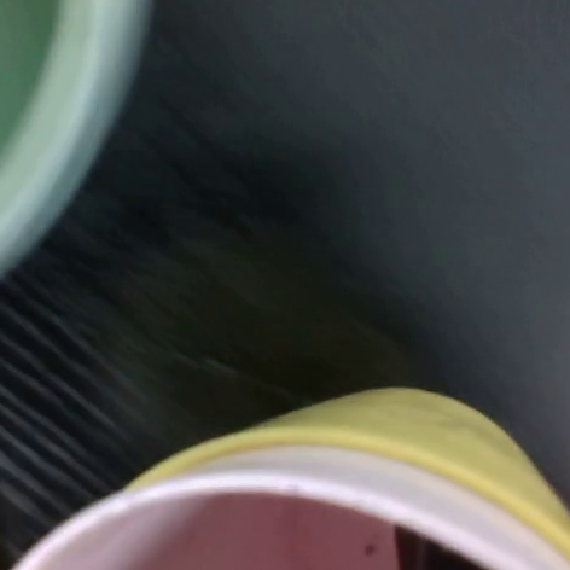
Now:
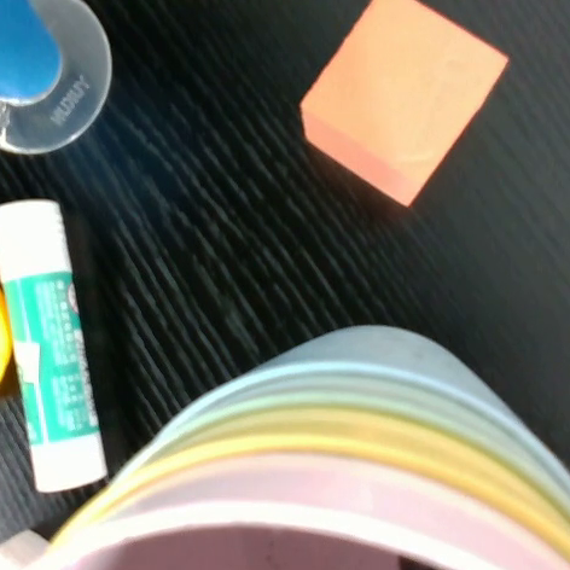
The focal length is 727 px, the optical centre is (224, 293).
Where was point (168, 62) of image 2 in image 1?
out of view
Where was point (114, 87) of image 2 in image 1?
out of view
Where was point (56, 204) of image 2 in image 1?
out of view
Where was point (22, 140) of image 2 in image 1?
out of view
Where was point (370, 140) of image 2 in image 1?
out of view
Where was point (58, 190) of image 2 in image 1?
out of view
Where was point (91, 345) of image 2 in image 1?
out of view
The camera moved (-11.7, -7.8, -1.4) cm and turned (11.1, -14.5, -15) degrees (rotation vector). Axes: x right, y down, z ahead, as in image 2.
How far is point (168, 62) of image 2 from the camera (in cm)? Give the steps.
Match in image 1: out of view, so can't triangulate
Depth ≈ 22.9 cm
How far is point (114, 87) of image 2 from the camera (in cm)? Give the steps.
Match in image 1: out of view, so can't triangulate
Depth ≈ 23.1 cm
